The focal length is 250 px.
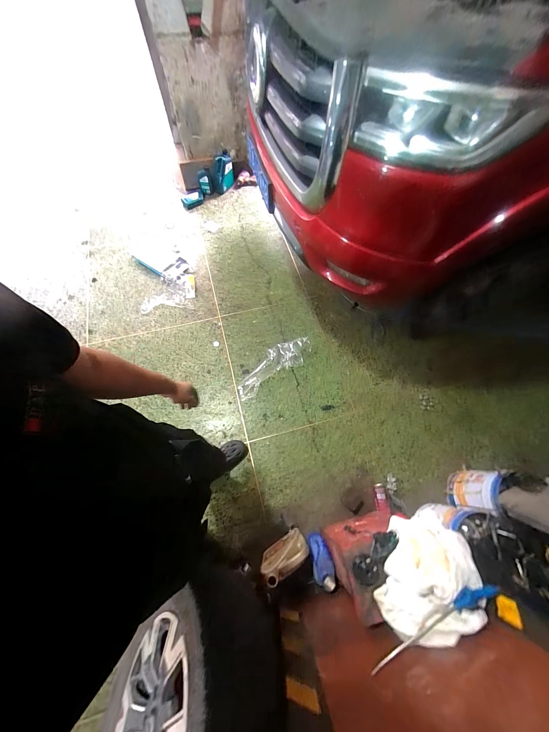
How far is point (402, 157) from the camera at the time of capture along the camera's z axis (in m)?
0.716

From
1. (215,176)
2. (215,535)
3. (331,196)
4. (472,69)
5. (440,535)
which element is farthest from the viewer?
(215,176)

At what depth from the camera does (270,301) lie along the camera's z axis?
174.8cm

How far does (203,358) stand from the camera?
1.570 m

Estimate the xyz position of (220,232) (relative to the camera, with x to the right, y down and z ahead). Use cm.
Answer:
(-40.9, -100.8, 191.3)

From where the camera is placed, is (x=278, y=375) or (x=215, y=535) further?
(x=278, y=375)

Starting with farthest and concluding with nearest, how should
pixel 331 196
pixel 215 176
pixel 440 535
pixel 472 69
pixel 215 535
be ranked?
pixel 215 176
pixel 215 535
pixel 331 196
pixel 440 535
pixel 472 69

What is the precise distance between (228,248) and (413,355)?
147.5 centimetres

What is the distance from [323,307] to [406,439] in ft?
3.205

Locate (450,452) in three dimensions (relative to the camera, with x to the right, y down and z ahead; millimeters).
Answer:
(978, 480, 1407)

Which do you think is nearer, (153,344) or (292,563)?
(292,563)

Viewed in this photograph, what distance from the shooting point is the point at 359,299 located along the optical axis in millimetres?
1565

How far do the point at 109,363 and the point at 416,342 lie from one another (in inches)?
62.72

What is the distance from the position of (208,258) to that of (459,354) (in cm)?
173.4

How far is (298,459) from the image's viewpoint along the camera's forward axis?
1.374 metres

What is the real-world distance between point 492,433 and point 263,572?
4.593ft

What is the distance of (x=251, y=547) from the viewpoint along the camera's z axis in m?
1.193

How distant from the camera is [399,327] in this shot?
5.103 ft

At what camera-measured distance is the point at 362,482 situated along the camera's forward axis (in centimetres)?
134.3

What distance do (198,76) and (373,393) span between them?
2175 mm

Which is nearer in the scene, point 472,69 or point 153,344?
point 472,69

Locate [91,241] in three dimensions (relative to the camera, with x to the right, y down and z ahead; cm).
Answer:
(-130.4, -88.4, 179.9)

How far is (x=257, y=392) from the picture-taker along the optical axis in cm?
150.1
